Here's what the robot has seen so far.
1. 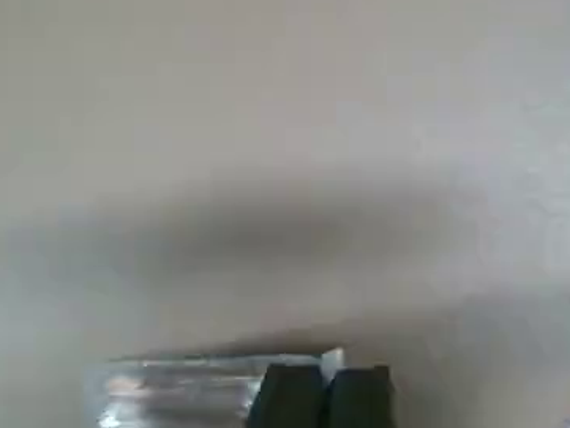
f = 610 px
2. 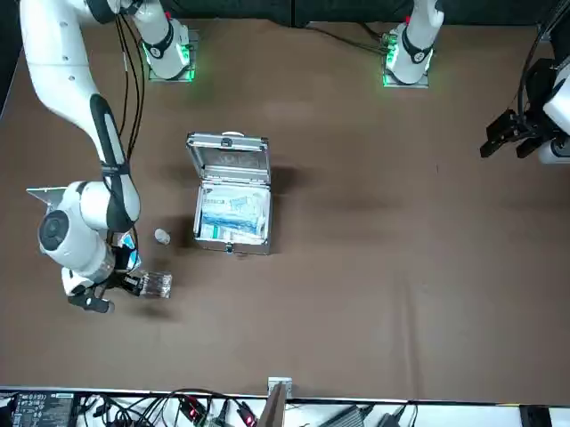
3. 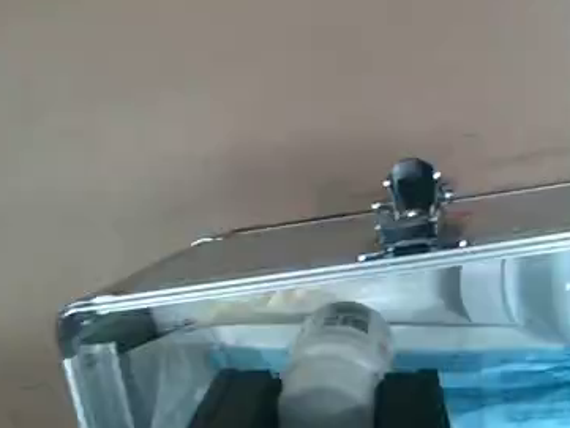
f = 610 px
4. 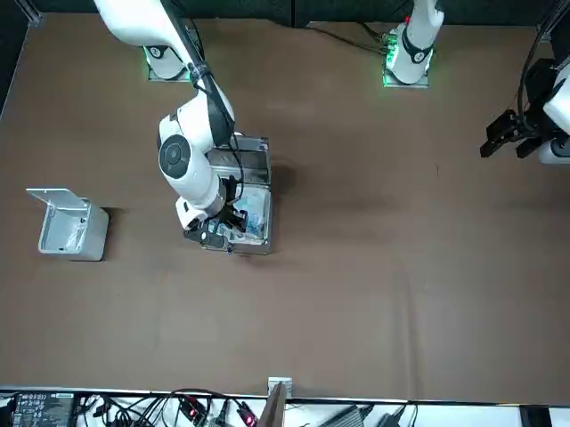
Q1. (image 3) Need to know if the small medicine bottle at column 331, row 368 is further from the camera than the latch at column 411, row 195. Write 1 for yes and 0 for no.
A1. 0

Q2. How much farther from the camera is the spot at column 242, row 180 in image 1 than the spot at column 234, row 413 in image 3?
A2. 11 cm

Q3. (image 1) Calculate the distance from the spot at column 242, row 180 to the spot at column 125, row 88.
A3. 6 cm

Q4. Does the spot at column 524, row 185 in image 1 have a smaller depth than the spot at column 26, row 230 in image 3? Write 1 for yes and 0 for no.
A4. 1

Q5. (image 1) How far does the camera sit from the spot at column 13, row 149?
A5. 25 cm

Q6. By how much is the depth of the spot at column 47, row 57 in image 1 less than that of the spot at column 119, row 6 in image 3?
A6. 7 cm

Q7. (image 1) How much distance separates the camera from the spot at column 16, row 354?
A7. 25 cm

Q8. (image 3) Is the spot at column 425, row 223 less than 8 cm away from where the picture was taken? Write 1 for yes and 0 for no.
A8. 0

